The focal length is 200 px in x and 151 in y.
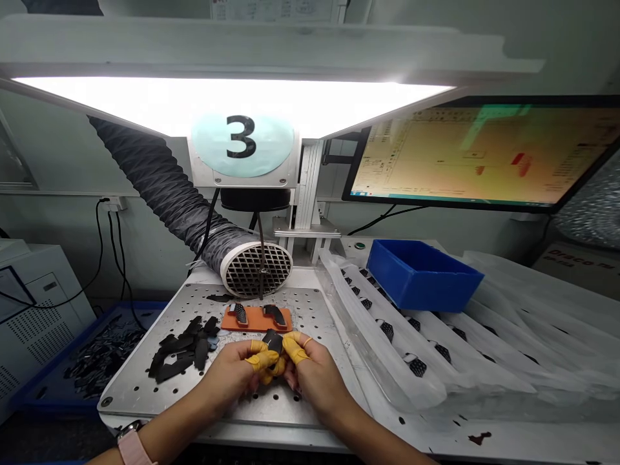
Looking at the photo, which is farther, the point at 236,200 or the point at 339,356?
the point at 339,356

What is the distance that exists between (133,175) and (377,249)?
641 millimetres

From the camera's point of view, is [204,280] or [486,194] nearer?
[204,280]

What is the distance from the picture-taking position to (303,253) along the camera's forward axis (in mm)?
708

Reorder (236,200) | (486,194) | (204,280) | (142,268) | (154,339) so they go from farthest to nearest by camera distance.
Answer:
(142,268) → (486,194) → (204,280) → (154,339) → (236,200)

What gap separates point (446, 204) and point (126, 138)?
0.794 metres

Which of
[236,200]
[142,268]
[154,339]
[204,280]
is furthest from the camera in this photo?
[142,268]

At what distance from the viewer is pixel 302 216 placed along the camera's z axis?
1.805ft

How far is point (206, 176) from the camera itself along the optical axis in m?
0.166

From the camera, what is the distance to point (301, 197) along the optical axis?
520 millimetres

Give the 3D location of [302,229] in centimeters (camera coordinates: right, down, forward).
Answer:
(-2.4, -1.1, 56.7)

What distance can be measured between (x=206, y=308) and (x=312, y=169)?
1.526 feet

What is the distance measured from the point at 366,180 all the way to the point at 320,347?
43.4cm

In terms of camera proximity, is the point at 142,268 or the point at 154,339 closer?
the point at 154,339

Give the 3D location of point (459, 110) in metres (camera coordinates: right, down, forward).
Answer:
(0.260, -0.293, 0.441)

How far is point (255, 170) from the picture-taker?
6.78 inches

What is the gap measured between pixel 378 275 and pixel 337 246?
0.293 meters

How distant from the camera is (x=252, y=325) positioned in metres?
0.344

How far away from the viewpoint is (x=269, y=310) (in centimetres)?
37.6

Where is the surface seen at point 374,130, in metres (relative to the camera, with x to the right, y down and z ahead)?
(0.124, -0.273, 0.448)

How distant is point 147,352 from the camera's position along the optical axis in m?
0.259

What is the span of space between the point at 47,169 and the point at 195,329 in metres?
1.222

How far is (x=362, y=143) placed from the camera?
1.516ft
